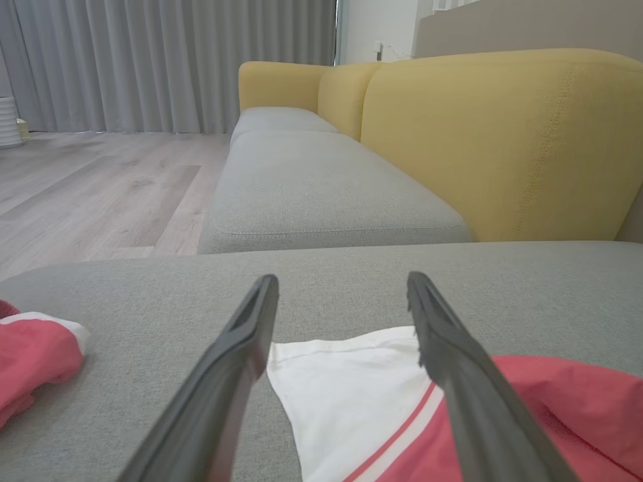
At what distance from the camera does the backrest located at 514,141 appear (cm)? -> 61.8cm
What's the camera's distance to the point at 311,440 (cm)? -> 19.9cm
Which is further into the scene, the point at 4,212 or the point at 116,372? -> the point at 4,212
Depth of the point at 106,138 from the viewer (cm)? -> 307.4cm
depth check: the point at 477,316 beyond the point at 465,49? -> no
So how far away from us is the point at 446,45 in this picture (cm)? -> 141.3cm
